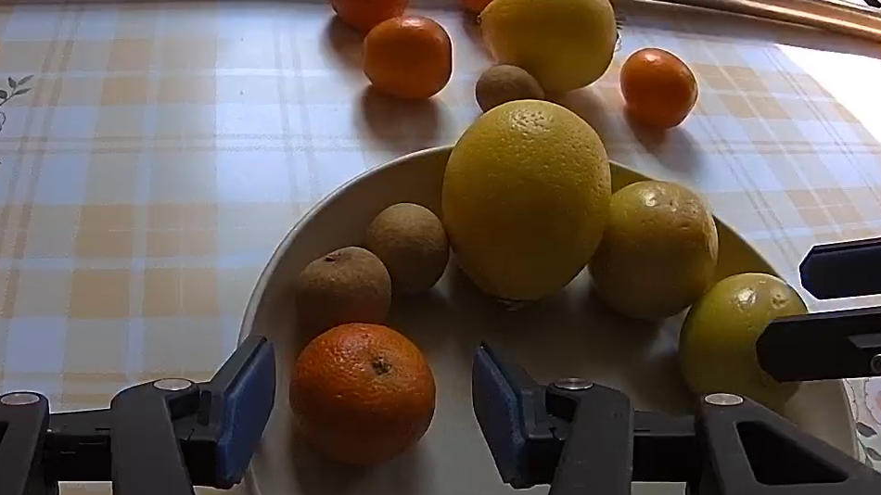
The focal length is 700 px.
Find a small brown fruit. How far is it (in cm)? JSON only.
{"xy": [406, 234], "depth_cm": 20.6}
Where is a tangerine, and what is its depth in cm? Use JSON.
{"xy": [360, 384], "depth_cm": 14.6}
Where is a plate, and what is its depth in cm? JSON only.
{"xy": [441, 493], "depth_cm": 17.4}
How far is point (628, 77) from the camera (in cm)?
31.1
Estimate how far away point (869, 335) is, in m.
0.138
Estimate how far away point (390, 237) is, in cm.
20.7
